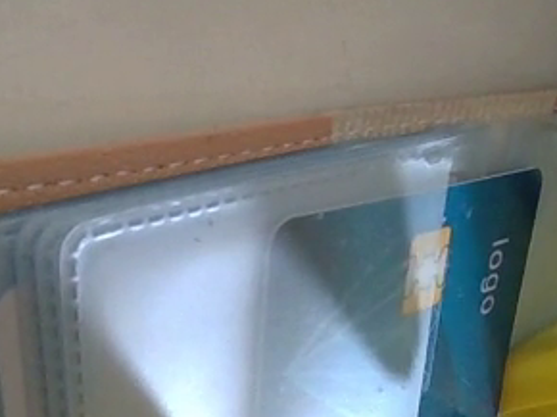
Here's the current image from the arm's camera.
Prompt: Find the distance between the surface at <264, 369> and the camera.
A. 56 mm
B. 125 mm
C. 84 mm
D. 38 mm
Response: C

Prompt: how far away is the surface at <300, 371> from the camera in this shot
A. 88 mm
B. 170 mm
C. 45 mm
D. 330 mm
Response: A

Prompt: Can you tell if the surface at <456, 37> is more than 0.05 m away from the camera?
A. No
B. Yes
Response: B

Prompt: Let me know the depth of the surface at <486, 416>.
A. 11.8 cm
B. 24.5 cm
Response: A

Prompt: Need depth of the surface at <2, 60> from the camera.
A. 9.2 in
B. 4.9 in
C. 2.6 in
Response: C

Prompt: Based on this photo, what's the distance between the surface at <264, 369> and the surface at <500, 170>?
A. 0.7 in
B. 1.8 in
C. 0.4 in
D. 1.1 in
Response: B

